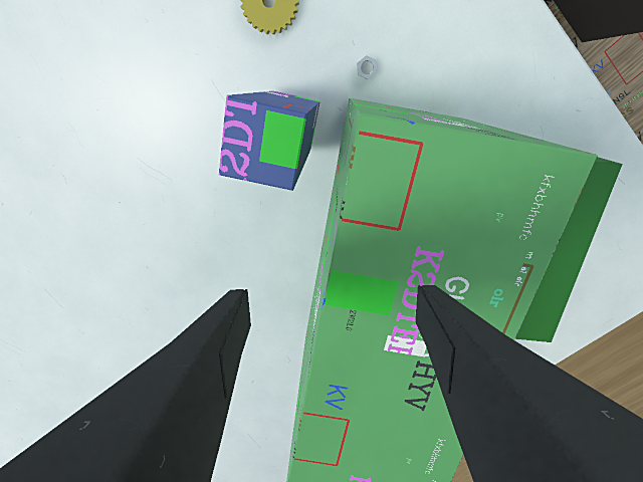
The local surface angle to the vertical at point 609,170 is 90°.
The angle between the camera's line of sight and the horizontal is 67°.
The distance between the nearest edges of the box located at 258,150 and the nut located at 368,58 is 3.1 cm.
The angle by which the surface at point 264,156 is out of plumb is 90°.
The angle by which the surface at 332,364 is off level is 0°.
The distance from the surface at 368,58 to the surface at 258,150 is 13.3 cm.
